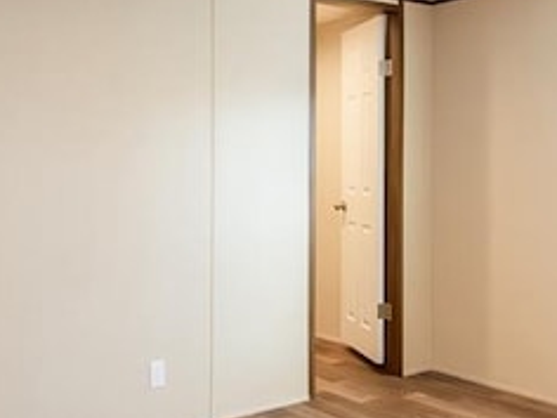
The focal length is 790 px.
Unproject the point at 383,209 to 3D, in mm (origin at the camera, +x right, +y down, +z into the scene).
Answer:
(639, -5, 4946)

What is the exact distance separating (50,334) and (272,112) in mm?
1628

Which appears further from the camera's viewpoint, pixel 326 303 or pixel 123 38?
pixel 326 303

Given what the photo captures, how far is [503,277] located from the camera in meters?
4.62

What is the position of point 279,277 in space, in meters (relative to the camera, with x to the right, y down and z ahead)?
(0.00, 0.36, 4.29)

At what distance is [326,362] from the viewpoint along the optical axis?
5191 mm

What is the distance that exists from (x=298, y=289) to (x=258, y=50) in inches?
51.6

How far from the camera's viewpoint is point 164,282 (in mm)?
3778

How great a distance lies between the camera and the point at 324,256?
5.69 meters

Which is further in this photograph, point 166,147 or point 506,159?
point 506,159

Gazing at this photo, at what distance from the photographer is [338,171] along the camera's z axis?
18.1 ft

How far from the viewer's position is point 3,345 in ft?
10.7

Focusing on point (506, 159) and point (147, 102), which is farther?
point (506, 159)

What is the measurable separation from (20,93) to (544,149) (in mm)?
2764

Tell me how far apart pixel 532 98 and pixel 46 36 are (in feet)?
8.62

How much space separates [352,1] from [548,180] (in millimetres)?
1498

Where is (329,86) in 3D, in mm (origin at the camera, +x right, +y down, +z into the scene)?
(352, -880, 5651)

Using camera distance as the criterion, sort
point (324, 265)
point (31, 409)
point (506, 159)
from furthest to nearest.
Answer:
point (324, 265), point (506, 159), point (31, 409)

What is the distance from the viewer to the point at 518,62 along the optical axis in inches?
177

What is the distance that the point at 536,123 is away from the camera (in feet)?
14.4

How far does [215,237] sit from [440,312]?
5.71 feet

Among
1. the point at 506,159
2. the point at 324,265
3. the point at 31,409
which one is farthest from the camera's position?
the point at 324,265

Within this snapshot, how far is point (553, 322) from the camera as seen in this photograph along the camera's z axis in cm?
439
